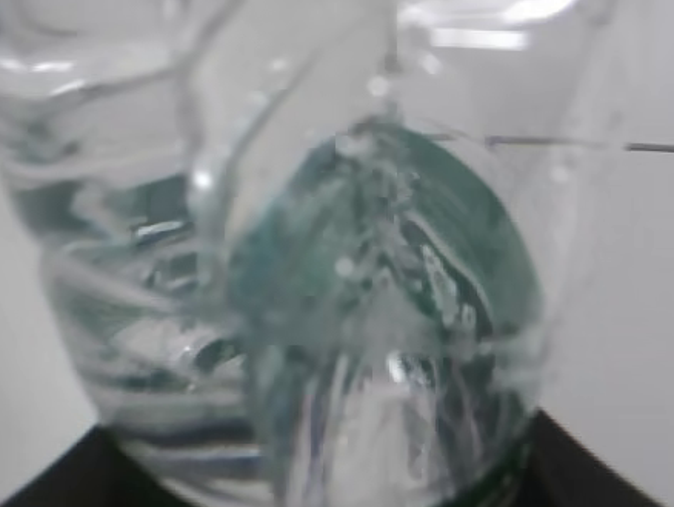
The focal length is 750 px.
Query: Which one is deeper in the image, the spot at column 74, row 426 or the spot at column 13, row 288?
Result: spot at column 74, row 426
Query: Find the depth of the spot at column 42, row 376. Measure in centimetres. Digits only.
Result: 26.0
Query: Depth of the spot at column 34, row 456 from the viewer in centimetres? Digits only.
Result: 25.9
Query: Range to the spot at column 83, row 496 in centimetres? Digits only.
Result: 7.9
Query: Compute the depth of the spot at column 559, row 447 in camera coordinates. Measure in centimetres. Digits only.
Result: 8.9
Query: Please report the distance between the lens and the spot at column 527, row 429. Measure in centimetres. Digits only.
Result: 9.3
